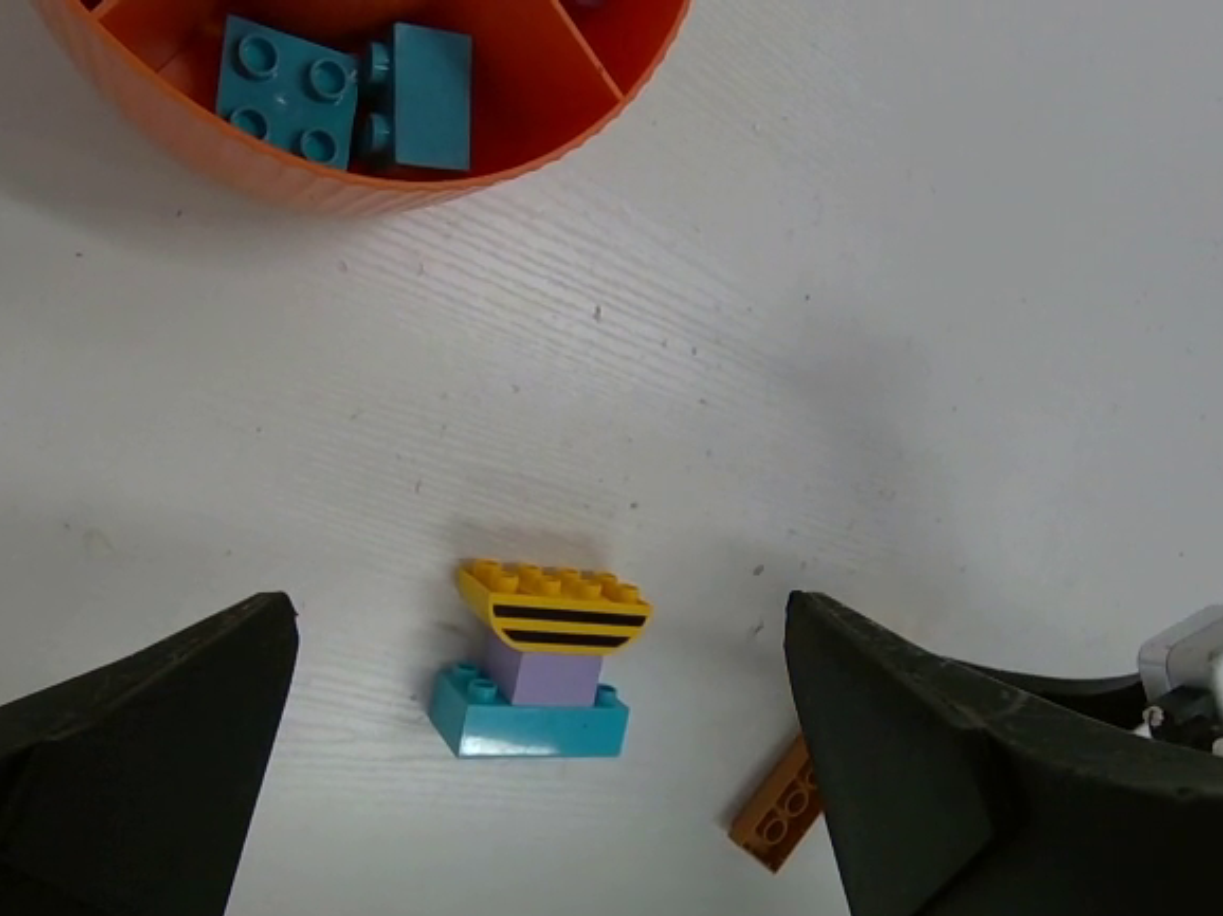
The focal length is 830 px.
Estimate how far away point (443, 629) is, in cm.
29.4
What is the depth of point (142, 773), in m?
0.099
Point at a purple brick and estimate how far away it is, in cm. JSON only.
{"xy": [534, 678], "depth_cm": 27.8}
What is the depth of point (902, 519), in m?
0.383
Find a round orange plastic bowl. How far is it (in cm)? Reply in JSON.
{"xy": [557, 64], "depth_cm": 18.4}
